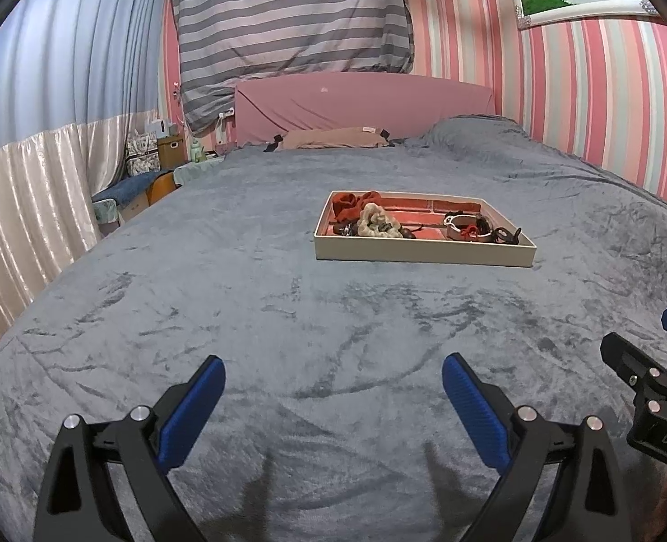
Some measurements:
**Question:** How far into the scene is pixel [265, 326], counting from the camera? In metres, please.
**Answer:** approximately 0.264 metres

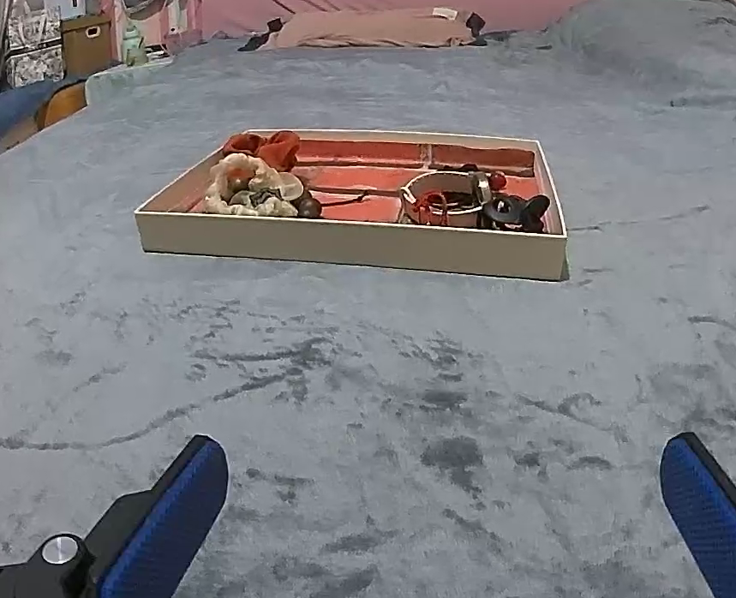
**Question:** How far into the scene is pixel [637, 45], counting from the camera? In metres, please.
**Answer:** approximately 1.029 metres

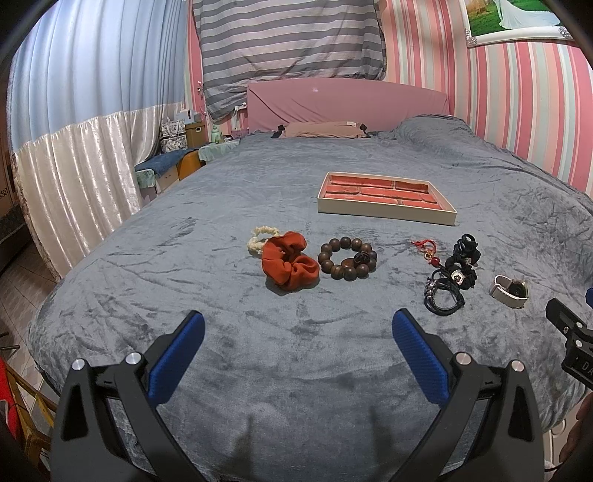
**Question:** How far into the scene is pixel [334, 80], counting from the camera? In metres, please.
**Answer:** approximately 1.677 metres

